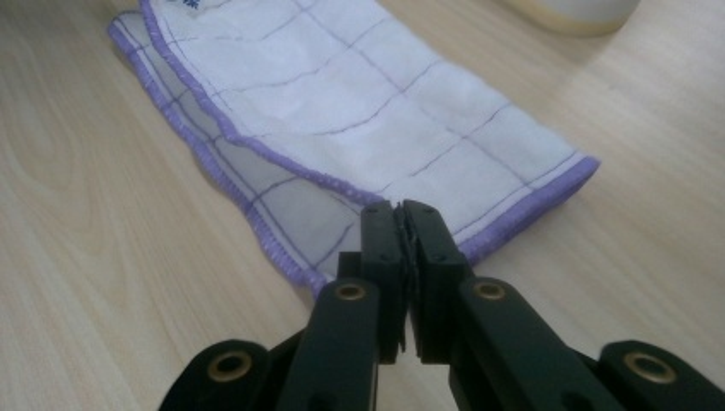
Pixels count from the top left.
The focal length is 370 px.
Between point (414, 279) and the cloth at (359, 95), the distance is 0.139 m.
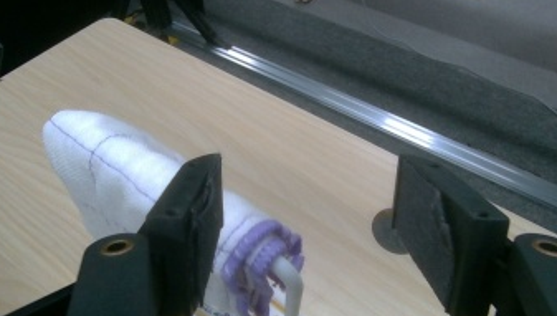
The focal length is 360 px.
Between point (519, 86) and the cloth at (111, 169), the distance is 1.565 m.
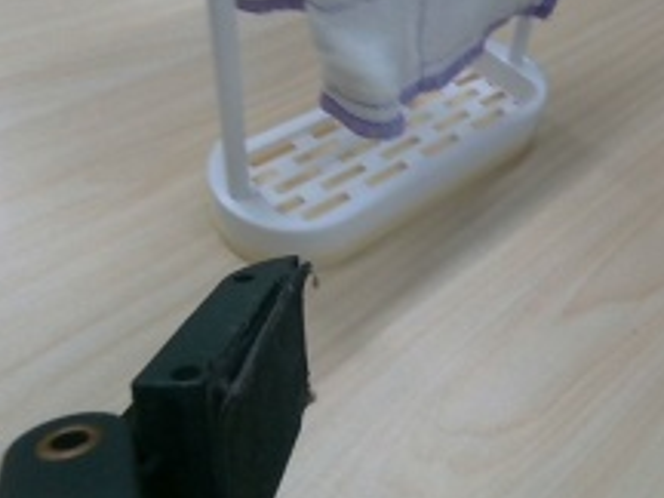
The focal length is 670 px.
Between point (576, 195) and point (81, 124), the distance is 0.221 m.
